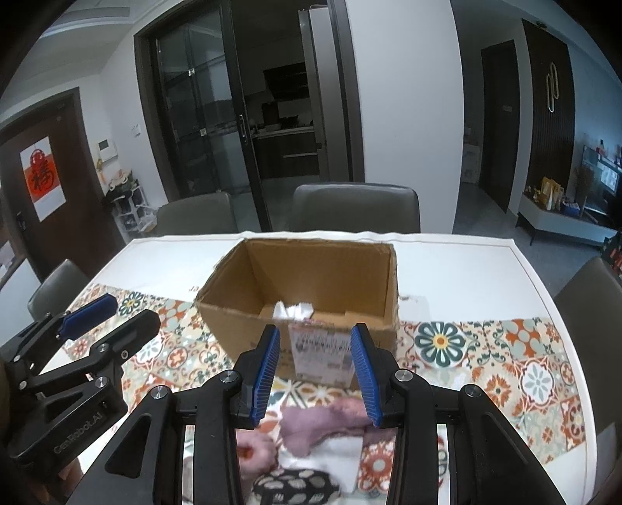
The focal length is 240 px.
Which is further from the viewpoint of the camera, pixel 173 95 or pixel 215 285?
pixel 173 95

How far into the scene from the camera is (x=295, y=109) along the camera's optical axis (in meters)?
2.967

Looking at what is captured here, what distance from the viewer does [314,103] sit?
1289mm

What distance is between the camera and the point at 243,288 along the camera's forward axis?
373 millimetres

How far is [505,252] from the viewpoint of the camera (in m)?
0.481

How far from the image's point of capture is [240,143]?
4.518ft

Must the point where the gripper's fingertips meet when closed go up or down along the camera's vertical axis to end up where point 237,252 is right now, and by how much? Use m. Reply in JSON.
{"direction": "up", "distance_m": 0.060}

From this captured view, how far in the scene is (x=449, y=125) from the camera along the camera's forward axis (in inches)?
38.45

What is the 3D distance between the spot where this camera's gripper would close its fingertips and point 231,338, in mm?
190

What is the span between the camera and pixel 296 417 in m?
0.266

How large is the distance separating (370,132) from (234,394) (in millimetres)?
1351

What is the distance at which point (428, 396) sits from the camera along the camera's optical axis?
6.5cm

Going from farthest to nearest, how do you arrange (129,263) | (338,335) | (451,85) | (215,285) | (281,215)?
(281,215) → (451,85) → (129,263) → (215,285) → (338,335)

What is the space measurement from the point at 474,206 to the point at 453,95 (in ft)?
5.824

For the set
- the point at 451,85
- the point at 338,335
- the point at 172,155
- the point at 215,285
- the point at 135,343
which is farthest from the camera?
the point at 172,155

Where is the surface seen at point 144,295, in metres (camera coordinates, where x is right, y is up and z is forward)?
(-0.459, -0.074, 0.527)

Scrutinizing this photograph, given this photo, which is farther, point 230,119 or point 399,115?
point 230,119

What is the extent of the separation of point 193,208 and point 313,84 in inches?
44.51

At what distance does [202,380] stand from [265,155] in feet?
11.216

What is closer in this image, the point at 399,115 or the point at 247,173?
the point at 399,115

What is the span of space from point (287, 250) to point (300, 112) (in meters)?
3.459

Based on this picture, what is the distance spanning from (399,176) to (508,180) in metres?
1.887

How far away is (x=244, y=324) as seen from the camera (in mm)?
246

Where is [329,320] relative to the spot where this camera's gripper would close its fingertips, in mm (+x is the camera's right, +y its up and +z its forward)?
(25, -52, 266)

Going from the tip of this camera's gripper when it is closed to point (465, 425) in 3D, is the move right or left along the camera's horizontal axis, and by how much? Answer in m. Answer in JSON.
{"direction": "right", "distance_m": 0.047}

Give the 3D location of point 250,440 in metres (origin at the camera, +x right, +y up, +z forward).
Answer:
(-0.072, -0.195, 0.213)

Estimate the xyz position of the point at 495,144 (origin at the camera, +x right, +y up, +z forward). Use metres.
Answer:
(2.256, 1.530, 2.044)
